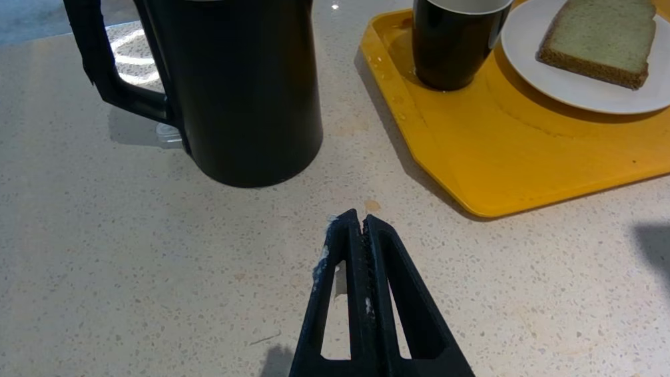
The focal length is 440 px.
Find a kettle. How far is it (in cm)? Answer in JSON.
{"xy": [240, 87], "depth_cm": 31.5}
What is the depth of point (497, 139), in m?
0.434
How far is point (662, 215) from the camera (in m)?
0.390
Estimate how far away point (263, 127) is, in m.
0.350
